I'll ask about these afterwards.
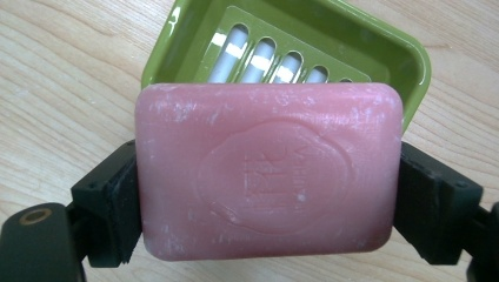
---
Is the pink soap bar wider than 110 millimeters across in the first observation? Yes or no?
No.

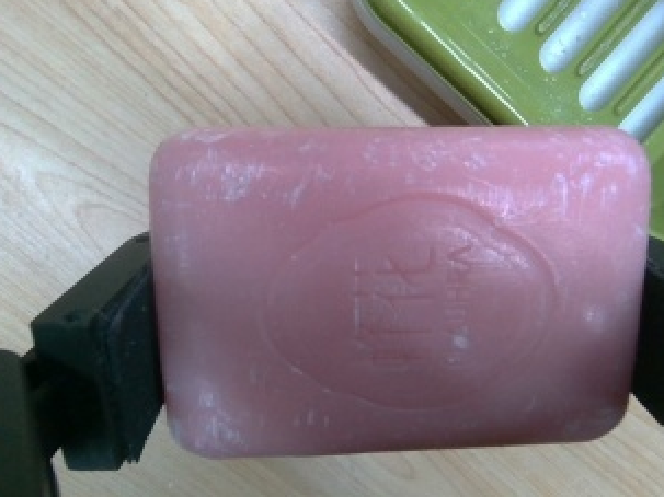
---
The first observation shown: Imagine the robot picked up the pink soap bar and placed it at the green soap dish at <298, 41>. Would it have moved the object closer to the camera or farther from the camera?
Farther.

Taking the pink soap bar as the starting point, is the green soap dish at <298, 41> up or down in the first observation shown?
Up.

